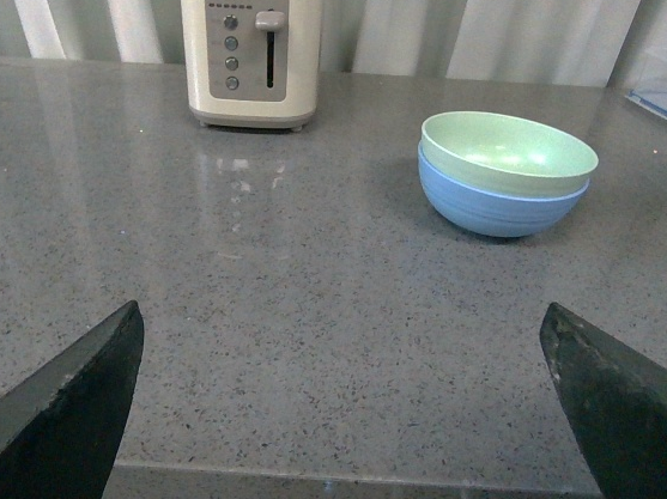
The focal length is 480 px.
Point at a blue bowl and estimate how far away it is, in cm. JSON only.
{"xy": [478, 211], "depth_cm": 35.3}
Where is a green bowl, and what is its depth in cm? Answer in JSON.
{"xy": [493, 152], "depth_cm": 44.3}
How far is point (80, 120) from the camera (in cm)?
58.5
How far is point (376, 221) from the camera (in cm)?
40.6
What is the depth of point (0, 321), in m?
0.29
